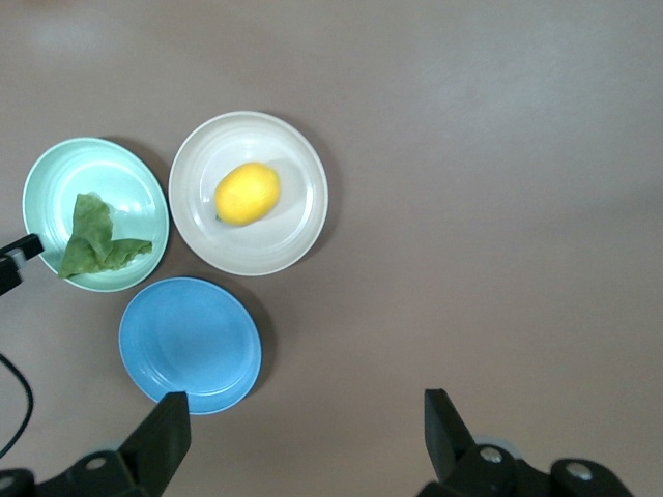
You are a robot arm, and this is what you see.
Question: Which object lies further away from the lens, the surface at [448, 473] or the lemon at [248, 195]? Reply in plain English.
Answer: the lemon at [248, 195]

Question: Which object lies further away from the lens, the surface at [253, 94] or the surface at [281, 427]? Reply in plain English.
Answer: the surface at [281, 427]

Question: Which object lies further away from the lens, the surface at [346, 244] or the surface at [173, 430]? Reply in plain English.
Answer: the surface at [346, 244]

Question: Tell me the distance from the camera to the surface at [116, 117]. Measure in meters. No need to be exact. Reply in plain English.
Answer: Estimated at 0.51m.

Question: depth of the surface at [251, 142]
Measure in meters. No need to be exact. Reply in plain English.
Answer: It's 0.49m away.

